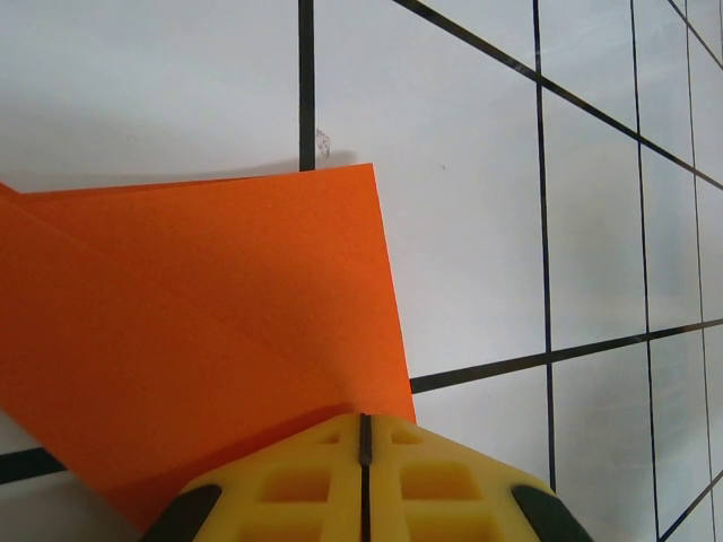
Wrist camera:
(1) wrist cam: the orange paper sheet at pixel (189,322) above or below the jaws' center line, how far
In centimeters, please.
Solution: up: 3.2 cm
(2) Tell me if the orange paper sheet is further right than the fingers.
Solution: no
